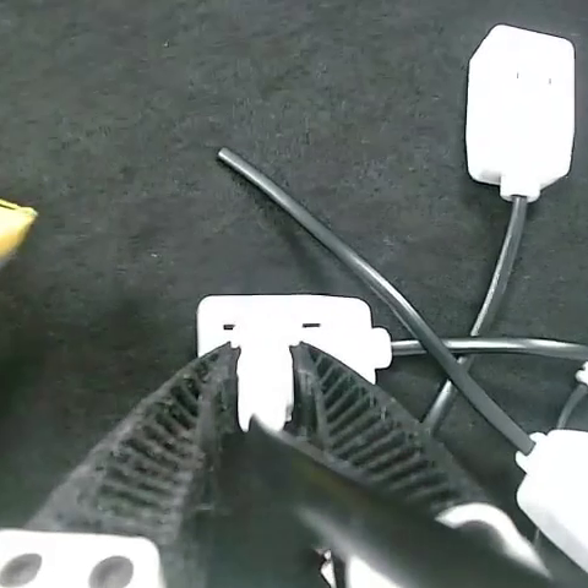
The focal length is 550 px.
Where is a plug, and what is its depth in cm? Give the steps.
Pixel: (522, 70)
Opposite edges: (517, 194), (523, 29)
Size in the image = sqrt((523 - 517)**2 + (194 - 29)**2) = 165 px
True size ~ 5.7 cm
Distance = focal length * true size / size in the image = 550 * 5.7 / 165 = 19.0 cm
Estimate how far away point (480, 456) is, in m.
0.17
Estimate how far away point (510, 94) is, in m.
0.18
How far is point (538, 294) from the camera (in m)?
0.19
